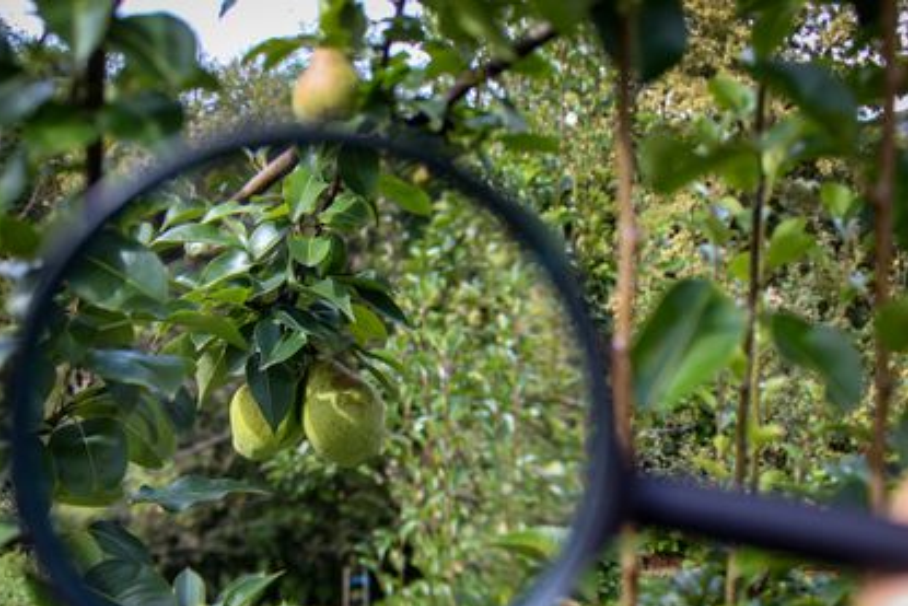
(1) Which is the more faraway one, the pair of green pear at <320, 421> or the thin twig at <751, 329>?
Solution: pair of green pear
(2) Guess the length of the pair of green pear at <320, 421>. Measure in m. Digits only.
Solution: 0.128
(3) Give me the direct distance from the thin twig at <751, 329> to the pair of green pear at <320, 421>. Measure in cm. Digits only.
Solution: 45.1
